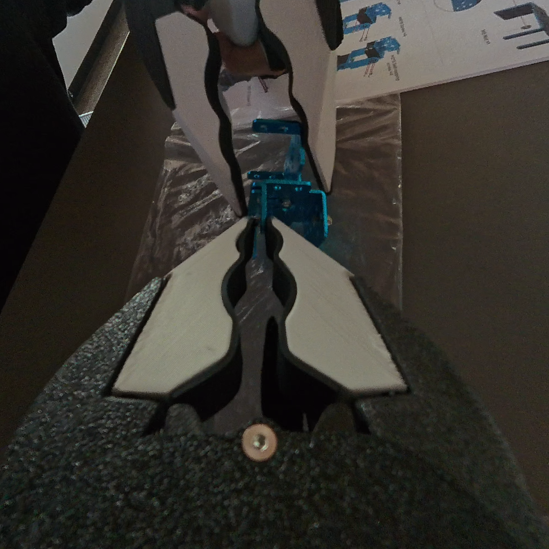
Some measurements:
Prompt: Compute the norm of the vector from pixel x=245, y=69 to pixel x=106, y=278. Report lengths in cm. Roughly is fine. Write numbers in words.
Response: Seventeen centimetres

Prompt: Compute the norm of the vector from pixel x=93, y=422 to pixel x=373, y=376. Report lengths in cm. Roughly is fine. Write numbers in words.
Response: Six centimetres

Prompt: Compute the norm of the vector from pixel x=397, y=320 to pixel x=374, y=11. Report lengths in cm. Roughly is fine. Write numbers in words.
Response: Twenty-seven centimetres

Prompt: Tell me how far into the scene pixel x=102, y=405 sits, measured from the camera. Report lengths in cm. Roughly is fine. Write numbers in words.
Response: Six centimetres

